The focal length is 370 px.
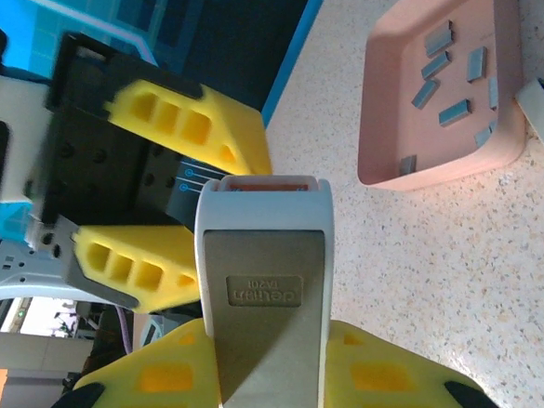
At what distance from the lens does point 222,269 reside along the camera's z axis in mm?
72

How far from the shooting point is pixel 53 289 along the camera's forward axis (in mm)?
425

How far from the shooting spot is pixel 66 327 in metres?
3.466

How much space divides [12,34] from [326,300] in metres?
0.721

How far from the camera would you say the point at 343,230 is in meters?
0.403

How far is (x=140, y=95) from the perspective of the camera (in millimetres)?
135

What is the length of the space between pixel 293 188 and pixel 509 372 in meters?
0.227

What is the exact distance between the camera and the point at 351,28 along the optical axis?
495mm

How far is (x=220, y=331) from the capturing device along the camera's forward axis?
80 millimetres

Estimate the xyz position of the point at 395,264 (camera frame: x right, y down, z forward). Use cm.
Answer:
(11.0, 5.4, 32.5)

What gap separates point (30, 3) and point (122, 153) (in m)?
0.580

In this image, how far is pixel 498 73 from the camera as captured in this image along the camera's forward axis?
0.772 ft

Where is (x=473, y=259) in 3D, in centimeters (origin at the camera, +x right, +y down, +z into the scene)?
(14.5, 4.0, 26.2)

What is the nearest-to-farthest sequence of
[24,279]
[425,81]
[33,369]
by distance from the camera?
[425,81], [24,279], [33,369]

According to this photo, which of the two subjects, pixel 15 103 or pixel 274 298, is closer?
pixel 274 298

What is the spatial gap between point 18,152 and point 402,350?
16.2 centimetres

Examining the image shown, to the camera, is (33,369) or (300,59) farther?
(33,369)
